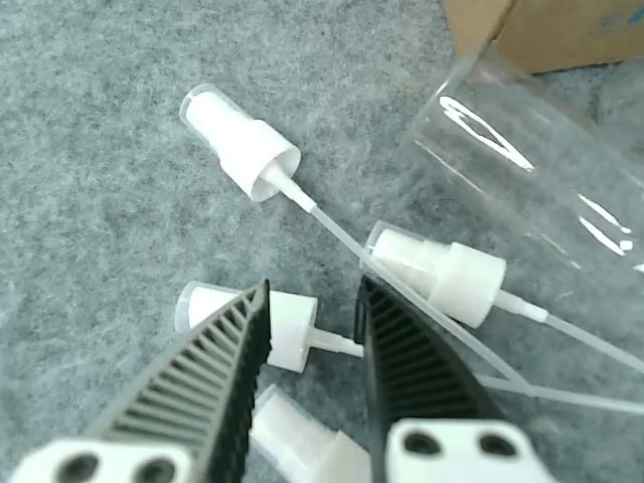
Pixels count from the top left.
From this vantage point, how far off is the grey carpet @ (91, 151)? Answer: Approx. 19.5 centimeters.
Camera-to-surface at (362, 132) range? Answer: Approx. 18.4 centimeters.
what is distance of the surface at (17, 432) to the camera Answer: Approx. 16.3 centimeters.
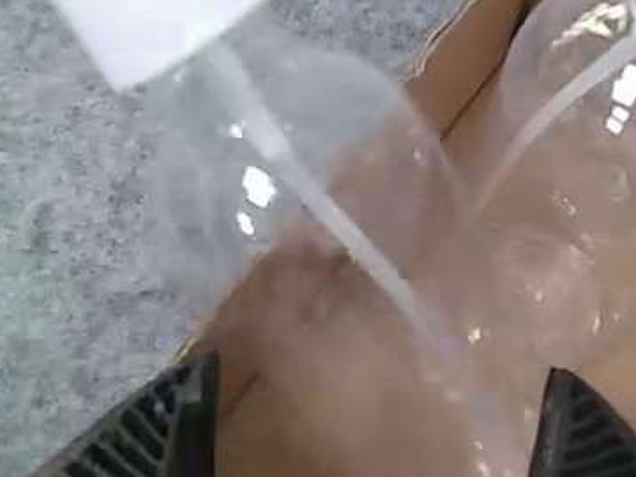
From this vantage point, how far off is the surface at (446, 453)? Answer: Approx. 16.3 centimeters.
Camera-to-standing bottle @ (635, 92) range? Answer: Approx. 11.0 centimeters.
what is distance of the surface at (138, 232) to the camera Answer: Approx. 19.5 centimeters.
